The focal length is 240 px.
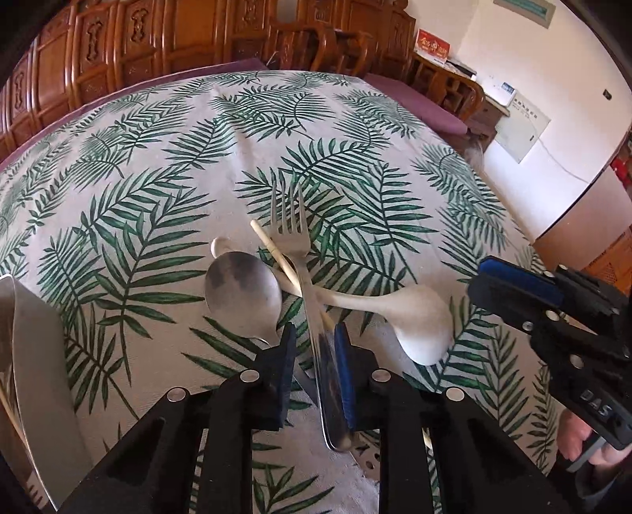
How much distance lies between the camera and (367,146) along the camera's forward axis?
0.260 m

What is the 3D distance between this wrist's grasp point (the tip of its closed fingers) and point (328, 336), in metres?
0.008

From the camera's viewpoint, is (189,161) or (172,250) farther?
(189,161)

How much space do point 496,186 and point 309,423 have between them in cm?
180.1

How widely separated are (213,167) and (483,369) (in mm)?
287

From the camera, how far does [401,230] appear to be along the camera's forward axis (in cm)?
19.9

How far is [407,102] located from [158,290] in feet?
3.123

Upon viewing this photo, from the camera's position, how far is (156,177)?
17.6 cm

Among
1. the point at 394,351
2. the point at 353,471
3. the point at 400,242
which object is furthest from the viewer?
the point at 400,242

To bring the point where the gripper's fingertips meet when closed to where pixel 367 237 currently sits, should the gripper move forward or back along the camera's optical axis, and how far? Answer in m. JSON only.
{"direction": "forward", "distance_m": 0.056}

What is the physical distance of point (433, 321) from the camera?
135mm

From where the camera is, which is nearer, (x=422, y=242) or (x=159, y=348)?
(x=159, y=348)

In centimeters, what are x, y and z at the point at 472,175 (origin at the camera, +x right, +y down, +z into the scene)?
(25.1, -15.0, 30.9)

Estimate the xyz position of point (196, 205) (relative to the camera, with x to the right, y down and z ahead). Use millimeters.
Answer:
(-92, -50, 168)

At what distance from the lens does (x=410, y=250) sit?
0.189 m

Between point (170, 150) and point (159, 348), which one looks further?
point (170, 150)

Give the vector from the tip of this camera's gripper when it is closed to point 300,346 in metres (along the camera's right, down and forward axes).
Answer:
(-0.009, 0.009, 0.004)

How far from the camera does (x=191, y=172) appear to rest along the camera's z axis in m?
0.185

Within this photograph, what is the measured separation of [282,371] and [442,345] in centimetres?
10.8

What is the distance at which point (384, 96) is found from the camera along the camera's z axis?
1.362 feet

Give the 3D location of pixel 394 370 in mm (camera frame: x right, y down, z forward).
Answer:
(49, 63, 137)

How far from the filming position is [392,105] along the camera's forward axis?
0.389 meters

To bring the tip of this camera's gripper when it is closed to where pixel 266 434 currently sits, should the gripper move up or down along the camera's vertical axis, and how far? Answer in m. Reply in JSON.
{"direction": "down", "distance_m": 0.053}

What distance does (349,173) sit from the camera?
22.4 cm

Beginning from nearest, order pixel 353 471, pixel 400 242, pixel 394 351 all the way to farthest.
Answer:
pixel 353 471 < pixel 394 351 < pixel 400 242

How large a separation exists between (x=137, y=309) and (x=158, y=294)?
0.059 feet

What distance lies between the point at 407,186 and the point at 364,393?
0.225 metres
